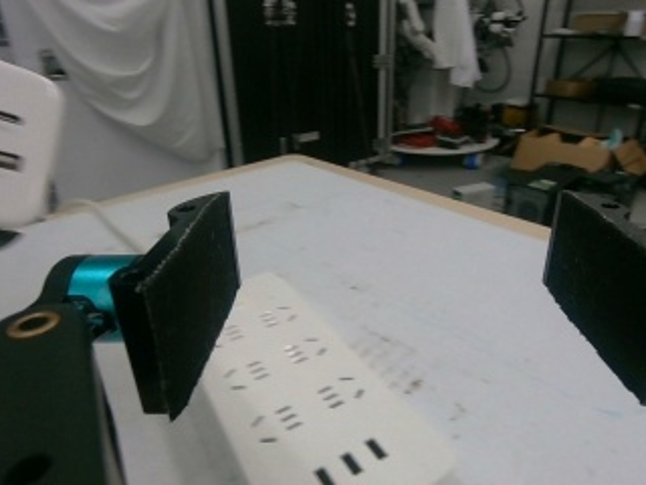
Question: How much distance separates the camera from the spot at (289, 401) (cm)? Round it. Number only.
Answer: 24

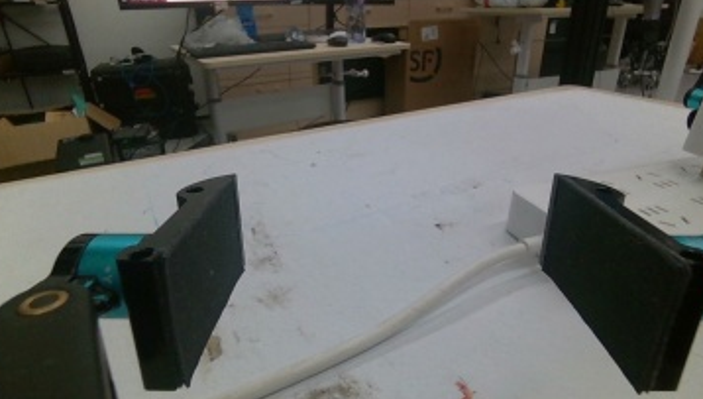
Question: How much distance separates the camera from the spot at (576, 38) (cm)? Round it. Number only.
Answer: 142

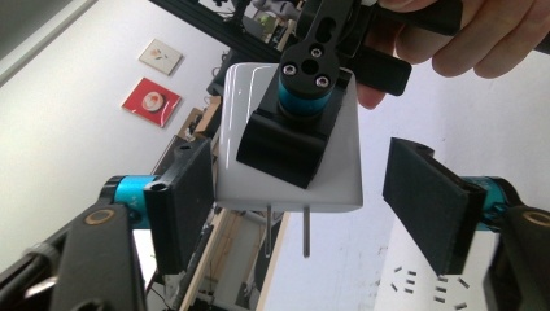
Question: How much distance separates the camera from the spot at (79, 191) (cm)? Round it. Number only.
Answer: 306

